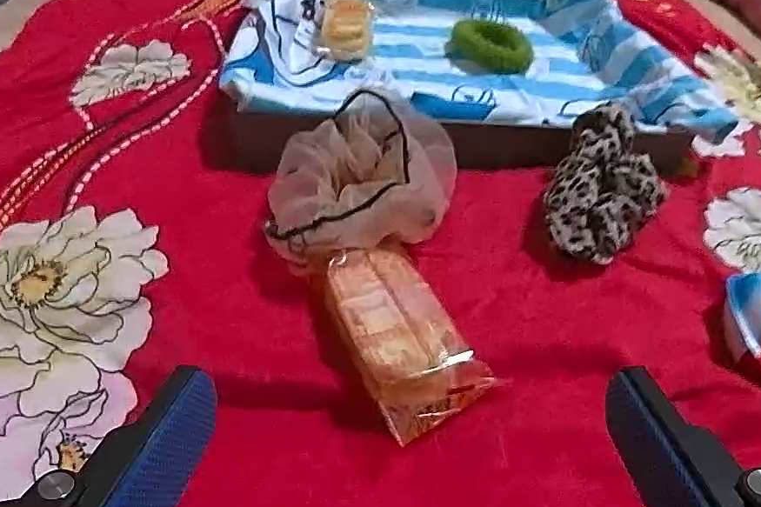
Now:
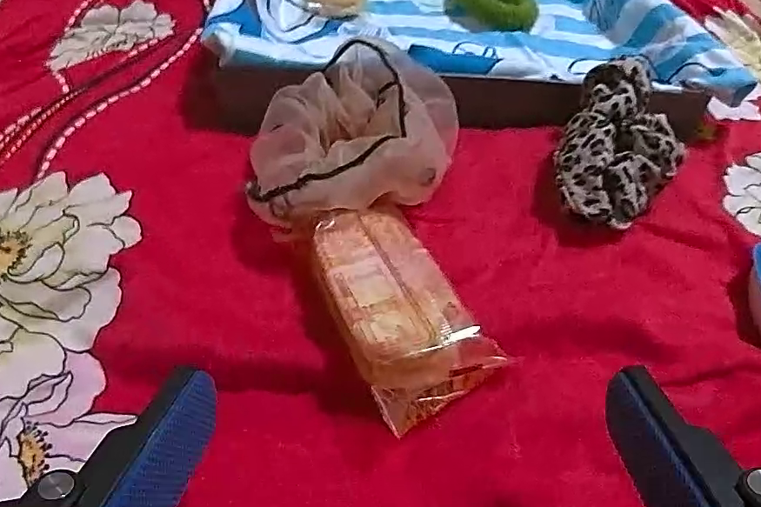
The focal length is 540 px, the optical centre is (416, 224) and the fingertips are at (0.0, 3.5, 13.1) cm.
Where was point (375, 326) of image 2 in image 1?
[382, 351]
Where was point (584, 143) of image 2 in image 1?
[571, 185]
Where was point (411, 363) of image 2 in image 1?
[414, 383]
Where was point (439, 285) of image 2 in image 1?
[438, 315]
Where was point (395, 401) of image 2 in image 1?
[400, 416]
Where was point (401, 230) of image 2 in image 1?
[404, 266]
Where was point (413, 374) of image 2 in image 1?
[415, 393]
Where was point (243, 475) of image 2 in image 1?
[264, 481]
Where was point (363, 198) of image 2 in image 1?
[371, 238]
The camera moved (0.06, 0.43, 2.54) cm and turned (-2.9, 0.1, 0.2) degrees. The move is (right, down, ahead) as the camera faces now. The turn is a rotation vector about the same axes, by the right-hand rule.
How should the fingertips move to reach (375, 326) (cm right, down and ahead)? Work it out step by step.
Same point in image 1: (382, 351)
Lens distortion: small
Corrected for the turn = (382, 351) rotated by (2.9, -0.1, -0.2) degrees = (382, 323)
Disparity in x = 382 - 375 = 7 px, too small to triangulate
Depth by eye ~ 16.2 cm
Right of the camera = (x - centre x) * depth / focal length = (375 - 416) * 16.2 / 540 = -1.2 cm
Down from the camera = (y - centre y) * depth / focal length = (326 - 224) * 16.2 / 540 = 3.1 cm
Offset = (right, down, depth) - fingertips = (-1.2, 3.1, 16.2) - (0.0, 3.5, 13.1) = (-1.2, -0.4, 3.1) cm
Between the fingers? no
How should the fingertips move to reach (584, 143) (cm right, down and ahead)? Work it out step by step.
Same point in image 1: (571, 185)
Lens distortion: too large to triangulate
Depth by eye ~ 23.7 cm
Right of the camera ~ 7.7 cm
Down from the camera ~ -3.7 cm
Offset = (right, down, depth) - fingertips = (7.7, -3.7, 23.7) - (0.0, 3.5, 13.1) = (7.7, -7.2, 10.6) cm
Between the fingers? no
